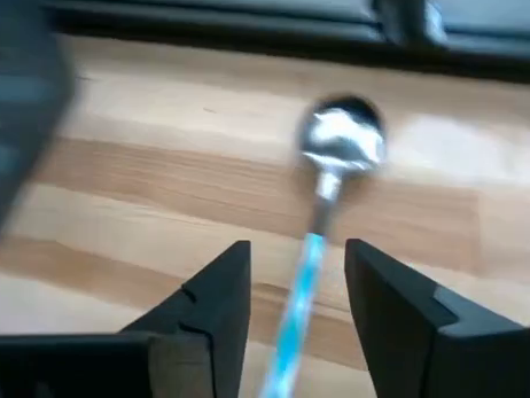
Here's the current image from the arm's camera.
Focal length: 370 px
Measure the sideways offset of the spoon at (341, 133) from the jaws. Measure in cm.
Right 2.7 centimeters
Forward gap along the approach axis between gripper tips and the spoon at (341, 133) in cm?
8.6 centimeters
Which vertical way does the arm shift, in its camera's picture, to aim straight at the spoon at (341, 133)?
Up
